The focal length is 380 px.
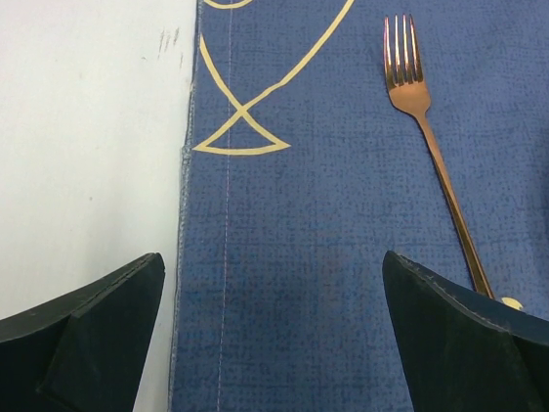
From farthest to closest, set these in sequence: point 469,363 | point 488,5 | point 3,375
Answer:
point 488,5, point 469,363, point 3,375

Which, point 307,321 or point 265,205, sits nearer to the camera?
point 307,321

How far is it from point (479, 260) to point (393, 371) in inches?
2.71

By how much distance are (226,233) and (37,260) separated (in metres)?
0.09

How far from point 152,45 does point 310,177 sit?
0.437 ft

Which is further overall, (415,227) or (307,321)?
(415,227)

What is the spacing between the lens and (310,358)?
0.539 ft

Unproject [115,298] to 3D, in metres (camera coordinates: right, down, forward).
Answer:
(-0.044, 0.026, 0.105)

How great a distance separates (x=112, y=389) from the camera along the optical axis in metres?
0.10

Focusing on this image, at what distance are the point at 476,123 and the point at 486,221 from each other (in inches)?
2.39

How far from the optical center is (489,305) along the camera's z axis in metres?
0.09

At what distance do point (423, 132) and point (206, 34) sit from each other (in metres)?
0.14

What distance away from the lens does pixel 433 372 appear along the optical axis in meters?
0.10

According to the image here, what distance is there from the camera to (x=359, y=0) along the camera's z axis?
258mm

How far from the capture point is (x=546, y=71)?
0.783 ft

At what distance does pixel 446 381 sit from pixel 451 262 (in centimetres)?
10.1

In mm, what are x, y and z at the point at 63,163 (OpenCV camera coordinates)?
(-113, -23, 202)

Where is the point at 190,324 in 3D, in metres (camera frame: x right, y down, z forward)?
(-0.037, 0.053, 0.168)

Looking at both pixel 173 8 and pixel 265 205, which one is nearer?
pixel 265 205

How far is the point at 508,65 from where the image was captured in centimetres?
23.9

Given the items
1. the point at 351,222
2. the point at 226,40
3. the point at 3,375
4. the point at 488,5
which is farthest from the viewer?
the point at 488,5

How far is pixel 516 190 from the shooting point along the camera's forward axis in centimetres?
20.2

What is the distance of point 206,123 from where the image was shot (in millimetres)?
211
